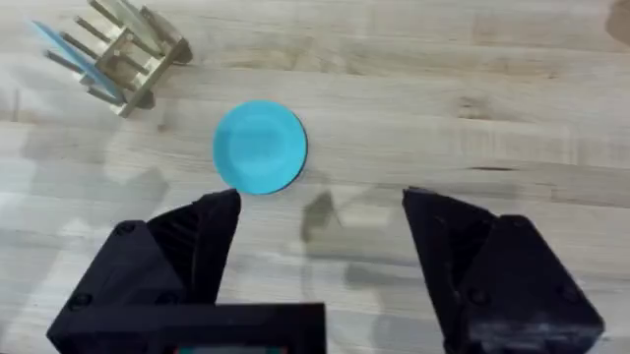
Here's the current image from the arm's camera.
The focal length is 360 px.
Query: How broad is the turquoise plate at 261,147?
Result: That'd be about 11.5 centimetres.
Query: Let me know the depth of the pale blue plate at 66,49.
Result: The depth is 34.4 centimetres.
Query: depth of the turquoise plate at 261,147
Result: 43.6 centimetres.
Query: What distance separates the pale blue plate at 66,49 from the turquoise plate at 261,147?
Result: roughly 21.3 centimetres
